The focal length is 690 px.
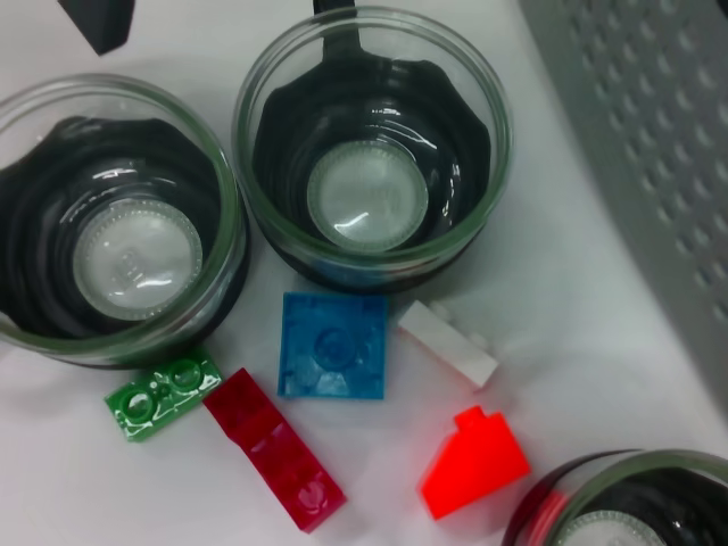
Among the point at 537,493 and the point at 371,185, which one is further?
the point at 371,185

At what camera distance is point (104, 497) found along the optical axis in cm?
20.3

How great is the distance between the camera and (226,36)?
0.24m

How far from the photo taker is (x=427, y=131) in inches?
8.68

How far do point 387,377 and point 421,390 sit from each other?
0.038ft

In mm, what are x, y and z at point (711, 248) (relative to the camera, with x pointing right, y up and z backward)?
(87, 7, -177)

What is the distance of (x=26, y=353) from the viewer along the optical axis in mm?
212

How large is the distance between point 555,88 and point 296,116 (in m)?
0.08

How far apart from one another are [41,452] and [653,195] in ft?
0.62

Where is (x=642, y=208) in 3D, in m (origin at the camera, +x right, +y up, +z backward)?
(0.078, 0.020, -0.200)

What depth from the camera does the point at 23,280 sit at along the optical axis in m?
0.20

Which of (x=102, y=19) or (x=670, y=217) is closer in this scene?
(x=670, y=217)

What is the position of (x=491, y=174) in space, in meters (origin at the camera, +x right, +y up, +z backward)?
(0.033, 0.028, -0.190)

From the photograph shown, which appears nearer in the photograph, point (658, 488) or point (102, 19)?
point (658, 488)

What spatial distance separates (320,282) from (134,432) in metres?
0.07

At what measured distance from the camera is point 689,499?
0.19m

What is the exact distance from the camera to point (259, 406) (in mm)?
205

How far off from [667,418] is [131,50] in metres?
0.21

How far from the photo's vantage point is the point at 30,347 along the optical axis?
174mm

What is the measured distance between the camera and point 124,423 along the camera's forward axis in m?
0.20

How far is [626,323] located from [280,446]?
4.59 inches
